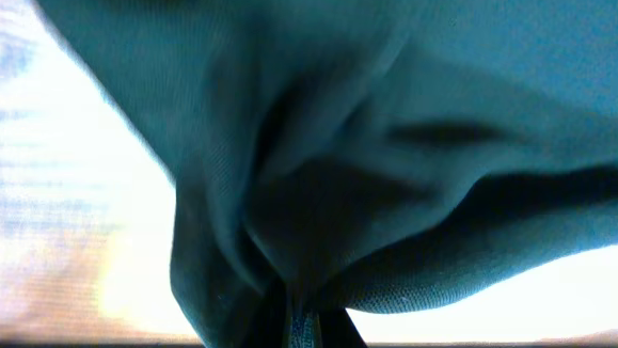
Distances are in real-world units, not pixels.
**Question:** Distance of point column 116, row 295 relative to point column 250, row 162?
**Answer:** roughly 5.0 in

**Question:** Which of the two, point column 219, row 122 or point column 116, row 295, is further from the camera?
**Answer:** point column 116, row 295

**Question:** Give me the depth of point column 67, row 330.
**Answer:** roughly 8.1 in

**Question:** At what distance from the camera does point column 383, row 149 appear?
**Answer:** roughly 4.8 in

**Question:** Please tell me the depth of point column 250, row 162 as seen from the camera.
**Answer:** roughly 4.6 in

**Question:** Camera distance of point column 66, row 51?
**Answer:** roughly 3.4 in

**Question:** Estimate the distance between the camera and point column 167, row 34.
**Answer:** roughly 3.5 in

